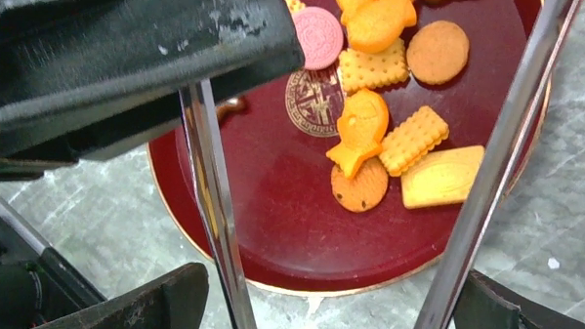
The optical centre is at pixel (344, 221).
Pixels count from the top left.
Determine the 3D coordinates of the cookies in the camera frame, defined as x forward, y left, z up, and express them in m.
(0.283, -0.019, 0.063)
